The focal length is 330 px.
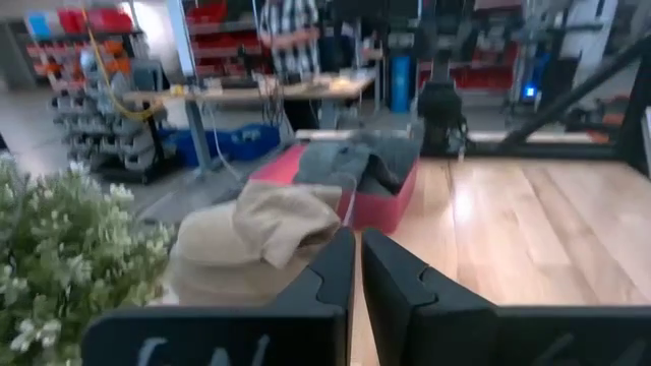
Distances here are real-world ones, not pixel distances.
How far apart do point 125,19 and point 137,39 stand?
149mm

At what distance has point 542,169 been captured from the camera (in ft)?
2.160

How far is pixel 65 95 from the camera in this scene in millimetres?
2838

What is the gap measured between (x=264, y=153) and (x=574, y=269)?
318.0 centimetres

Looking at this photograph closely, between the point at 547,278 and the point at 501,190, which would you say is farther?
the point at 501,190

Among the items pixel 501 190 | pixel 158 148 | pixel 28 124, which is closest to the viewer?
pixel 501 190

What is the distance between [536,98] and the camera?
3651 millimetres

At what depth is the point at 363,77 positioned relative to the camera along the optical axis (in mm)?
2273

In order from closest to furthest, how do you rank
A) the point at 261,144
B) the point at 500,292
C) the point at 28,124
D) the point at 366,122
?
1. the point at 500,292
2. the point at 261,144
3. the point at 366,122
4. the point at 28,124

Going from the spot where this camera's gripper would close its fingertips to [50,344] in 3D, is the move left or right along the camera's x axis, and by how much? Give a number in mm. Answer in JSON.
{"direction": "left", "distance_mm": 166}

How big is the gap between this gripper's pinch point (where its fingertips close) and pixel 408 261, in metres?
0.033

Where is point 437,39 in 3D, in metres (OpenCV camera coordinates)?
(0.167, -0.224, 0.500)

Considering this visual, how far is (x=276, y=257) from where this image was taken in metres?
0.306

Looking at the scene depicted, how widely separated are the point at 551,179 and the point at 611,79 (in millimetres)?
211

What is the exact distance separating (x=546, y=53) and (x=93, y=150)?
14.983 ft

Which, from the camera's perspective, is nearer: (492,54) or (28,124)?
(492,54)

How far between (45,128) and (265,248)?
5575 mm

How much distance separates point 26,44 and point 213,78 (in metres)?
1.676

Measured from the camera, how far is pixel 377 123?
12.748 feet

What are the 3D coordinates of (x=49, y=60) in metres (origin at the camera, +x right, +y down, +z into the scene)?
(-2.339, -1.053, 2.732)

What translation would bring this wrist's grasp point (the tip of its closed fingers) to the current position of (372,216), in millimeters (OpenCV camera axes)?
(54, 24, 367)

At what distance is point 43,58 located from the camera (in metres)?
2.721

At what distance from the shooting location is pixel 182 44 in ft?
13.992

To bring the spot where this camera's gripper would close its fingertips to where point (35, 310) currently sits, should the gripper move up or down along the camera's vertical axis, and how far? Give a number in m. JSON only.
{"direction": "down", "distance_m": 0.052}

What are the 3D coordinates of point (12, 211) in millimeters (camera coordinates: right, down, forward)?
(-197, 16, 204)

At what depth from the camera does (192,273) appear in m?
0.373

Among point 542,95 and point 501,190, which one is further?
point 542,95
